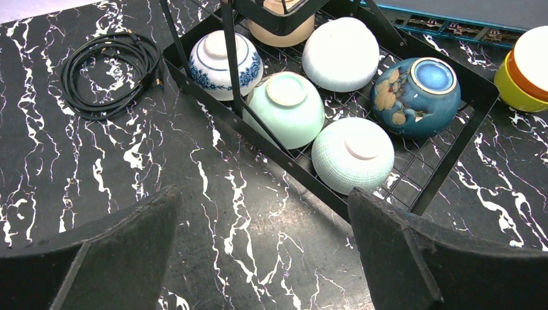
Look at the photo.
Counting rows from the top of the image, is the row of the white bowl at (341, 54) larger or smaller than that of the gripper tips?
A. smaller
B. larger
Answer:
A
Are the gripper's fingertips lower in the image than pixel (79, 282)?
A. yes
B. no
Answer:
B
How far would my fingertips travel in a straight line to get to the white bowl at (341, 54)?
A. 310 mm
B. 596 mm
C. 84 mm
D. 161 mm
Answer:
A
